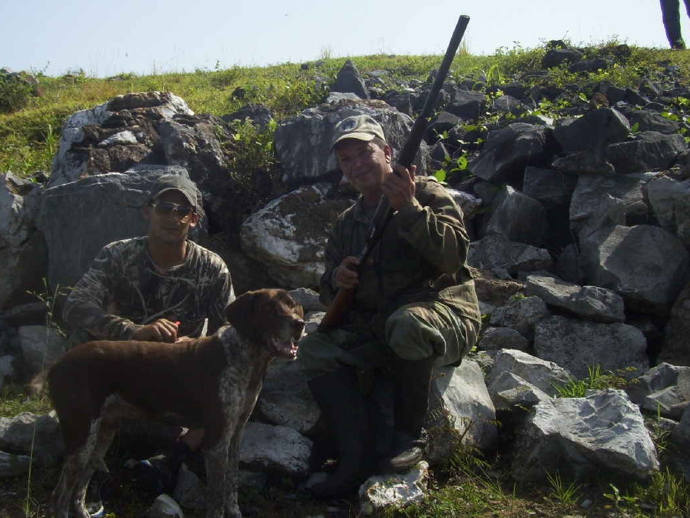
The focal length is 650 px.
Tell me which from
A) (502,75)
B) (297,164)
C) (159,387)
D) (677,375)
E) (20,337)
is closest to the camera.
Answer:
(159,387)

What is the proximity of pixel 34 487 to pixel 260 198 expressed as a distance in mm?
3637

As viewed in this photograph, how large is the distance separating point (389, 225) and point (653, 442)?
2.17m

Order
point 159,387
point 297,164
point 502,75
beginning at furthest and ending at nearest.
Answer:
point 502,75, point 297,164, point 159,387

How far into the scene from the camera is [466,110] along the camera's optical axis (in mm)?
9571

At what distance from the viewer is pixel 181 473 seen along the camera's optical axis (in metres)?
4.15

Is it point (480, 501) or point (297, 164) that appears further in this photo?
point (297, 164)

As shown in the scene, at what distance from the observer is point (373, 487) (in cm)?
375

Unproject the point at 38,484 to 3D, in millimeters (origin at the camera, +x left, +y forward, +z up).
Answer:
(1956, 4156, -1436)

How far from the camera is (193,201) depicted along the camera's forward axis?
182 inches

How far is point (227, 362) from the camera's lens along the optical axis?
12.5 feet

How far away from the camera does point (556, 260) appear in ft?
22.5

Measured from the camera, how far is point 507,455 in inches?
172

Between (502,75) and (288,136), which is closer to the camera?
(288,136)

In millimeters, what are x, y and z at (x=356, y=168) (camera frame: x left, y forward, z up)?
(-78, 4511, 629)

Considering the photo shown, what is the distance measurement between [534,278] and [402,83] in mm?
7070

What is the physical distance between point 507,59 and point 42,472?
38.0ft

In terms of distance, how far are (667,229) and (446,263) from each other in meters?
3.21

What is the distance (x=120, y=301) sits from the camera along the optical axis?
4659 mm

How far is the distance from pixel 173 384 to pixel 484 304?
132 inches

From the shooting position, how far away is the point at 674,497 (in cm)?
359

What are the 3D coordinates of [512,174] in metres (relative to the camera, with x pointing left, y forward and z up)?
(-1.93, 7.52, 0.97)

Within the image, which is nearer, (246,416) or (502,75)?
(246,416)
